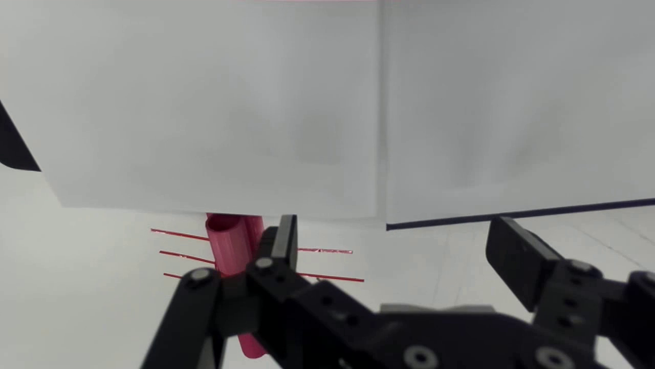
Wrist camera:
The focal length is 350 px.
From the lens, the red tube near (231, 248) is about 25 cm away.
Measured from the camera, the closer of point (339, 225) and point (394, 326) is point (394, 326).
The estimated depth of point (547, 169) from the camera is 21 cm.
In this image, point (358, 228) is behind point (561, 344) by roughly 18 cm.
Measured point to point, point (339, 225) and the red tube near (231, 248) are 8 cm apart.
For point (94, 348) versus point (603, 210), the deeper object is point (94, 348).
